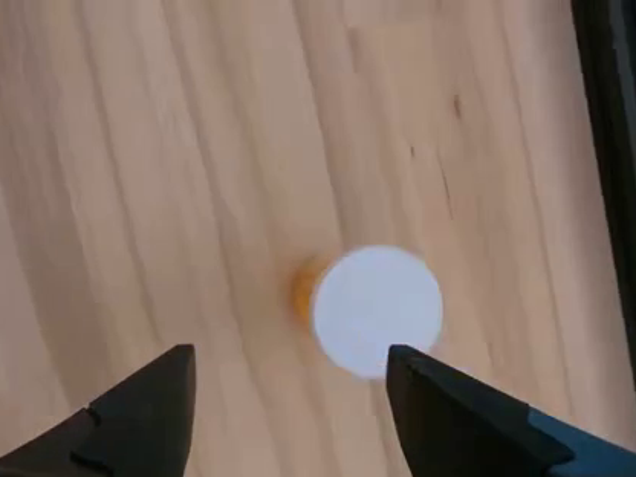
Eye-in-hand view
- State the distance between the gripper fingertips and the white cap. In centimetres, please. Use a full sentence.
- The white cap is located 6.9 cm from the end effector's fingertips.
